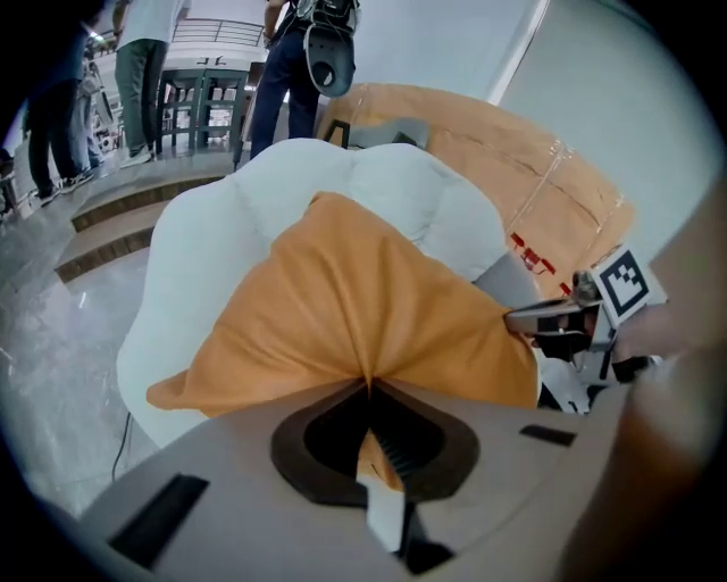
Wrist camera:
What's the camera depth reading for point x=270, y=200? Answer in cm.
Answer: Approx. 25.2 centimetres
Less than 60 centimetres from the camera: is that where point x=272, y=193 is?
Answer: Yes
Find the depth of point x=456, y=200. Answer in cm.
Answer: Approx. 37.1 centimetres
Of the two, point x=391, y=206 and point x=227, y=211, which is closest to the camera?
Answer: Point x=227, y=211
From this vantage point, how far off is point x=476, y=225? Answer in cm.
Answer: Approx. 37.5 centimetres
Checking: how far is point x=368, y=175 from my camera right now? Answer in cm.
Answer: Approx. 32.9 centimetres
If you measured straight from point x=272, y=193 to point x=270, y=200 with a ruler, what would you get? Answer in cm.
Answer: Approx. 1.3 centimetres
